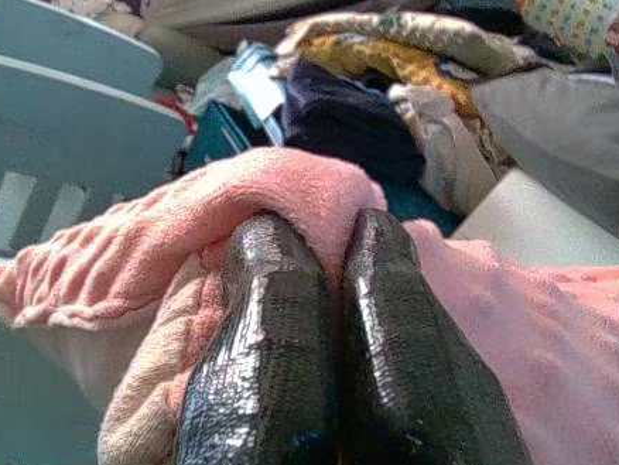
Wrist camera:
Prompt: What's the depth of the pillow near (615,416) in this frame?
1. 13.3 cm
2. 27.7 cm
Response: 1

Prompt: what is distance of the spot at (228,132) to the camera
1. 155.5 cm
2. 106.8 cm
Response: 2

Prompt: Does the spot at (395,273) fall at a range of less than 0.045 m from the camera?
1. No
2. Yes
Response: 1

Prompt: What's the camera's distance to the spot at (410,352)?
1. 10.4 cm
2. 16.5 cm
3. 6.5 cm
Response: 3

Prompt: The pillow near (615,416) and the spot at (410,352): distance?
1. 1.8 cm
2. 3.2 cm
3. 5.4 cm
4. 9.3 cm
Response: 4

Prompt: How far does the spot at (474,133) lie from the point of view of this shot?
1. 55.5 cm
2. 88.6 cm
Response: 2

